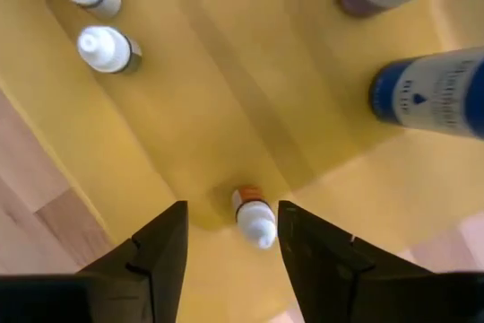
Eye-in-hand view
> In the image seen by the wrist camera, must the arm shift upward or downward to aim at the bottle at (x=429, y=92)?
up
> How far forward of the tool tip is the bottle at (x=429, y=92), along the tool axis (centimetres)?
2.1 centimeters
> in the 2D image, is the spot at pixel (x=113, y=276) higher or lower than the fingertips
lower
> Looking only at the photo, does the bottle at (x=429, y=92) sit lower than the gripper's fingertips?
no
